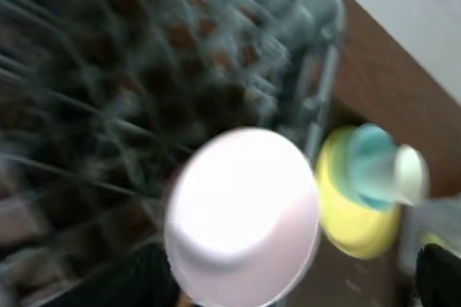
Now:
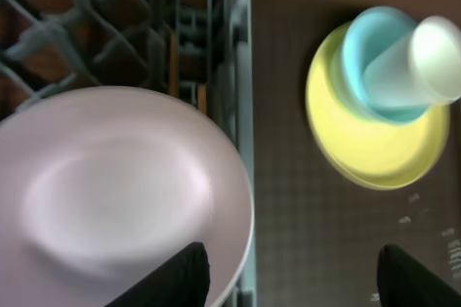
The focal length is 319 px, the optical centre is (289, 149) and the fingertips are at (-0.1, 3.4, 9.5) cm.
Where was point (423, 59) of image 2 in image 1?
[404, 169]
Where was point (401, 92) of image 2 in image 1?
[379, 187]
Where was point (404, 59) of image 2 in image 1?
[391, 165]
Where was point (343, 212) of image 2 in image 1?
[316, 262]
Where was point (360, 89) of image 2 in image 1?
[353, 177]
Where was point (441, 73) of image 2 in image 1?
[410, 183]
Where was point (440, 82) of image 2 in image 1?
[408, 188]
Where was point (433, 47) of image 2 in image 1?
[409, 164]
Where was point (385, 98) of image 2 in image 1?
[365, 188]
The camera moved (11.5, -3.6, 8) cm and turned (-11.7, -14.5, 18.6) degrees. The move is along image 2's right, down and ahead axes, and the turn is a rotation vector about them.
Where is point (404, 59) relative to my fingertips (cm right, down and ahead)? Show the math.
Match in image 1: (391, 165)
Lens distortion: small
Without the rotation = (391, 165) rotated by (11.7, 14.5, -18.6) degrees = (481, 45)
Shift in x = 481 - 404 = 77 px
Pixels from centre = 481 - 289 = 192 px
Depth = (focal length * move right - pixels from centre * move ahead) / shift = (319 * 11.5 - 192 * 8) / 77 = (3668.5 - 1536) / 77 = 2132.5 / 77 = 27.7 cm
Right of the camera = (x - centre x) * depth / focal length = (404 - 289) * 27.7 / 319 = 10.0 cm
Down from the camera = (y - centre y) * depth / focal length = (59 - 149) * 27.7 / 319 = -7.8 cm
From the fingertips = (right, down, depth) - fingertips = (10.0, -7.8, 27.7) - (-0.1, 3.4, 9.5) = (10.1, -11.2, 18.2) cm
Between the fingers? no
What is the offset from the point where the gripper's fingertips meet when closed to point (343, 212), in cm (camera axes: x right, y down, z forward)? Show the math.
Match in image 1: (316, 262)
Lens distortion: small
Without the rotation = (316, 262) rotated by (11.7, 14.5, -18.6) degrees = (422, 171)
Shift in x = 422 - 343 = 79 px
Pixels from centre = 422 - 289 = 133 px
Depth = (focal length * move right - pixels from centre * move ahead) / shift = (319 * 11.5 - 133 * 8) / 79 = (3668.5 - 1064) / 79 = 2604.5 / 79 = 33.0 cm
Right of the camera = (x - centre x) * depth / focal length = (343 - 289) * 33.0 / 319 = 5.6 cm
Down from the camera = (y - centre y) * depth / focal length = (212 - 149) * 33.0 / 319 = 6.5 cm
From the fingertips = (right, down, depth) - fingertips = (5.6, 6.5, 33.0) - (-0.1, 3.4, 9.5) = (5.7, 3.1, 23.5) cm
Between the fingers? no
